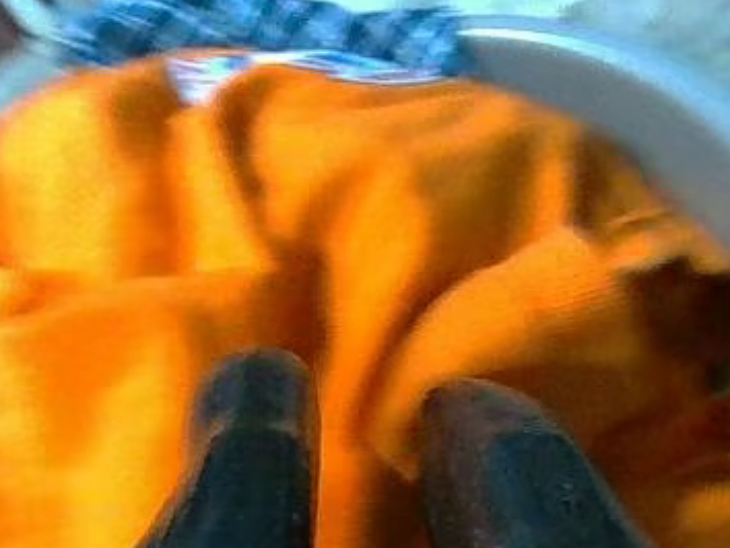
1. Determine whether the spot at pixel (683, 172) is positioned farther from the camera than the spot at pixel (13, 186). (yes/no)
Yes
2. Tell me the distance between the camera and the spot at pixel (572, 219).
About 20.6 centimeters
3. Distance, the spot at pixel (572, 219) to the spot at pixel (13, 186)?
About 14.2 centimeters
